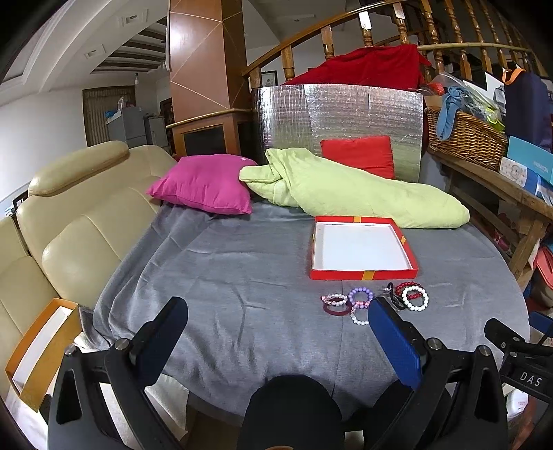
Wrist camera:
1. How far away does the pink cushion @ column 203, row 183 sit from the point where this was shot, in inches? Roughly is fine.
The depth is 29 in.
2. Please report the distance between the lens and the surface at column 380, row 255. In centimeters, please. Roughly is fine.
About 51 cm.
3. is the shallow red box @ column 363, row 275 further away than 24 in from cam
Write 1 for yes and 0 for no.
0
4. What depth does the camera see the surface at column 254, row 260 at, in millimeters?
The surface at column 254, row 260 sits about 558 mm away.
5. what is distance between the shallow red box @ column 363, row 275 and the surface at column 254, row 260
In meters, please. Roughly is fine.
Straight line: 0.28 m.
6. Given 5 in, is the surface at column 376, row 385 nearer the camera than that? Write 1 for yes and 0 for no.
0
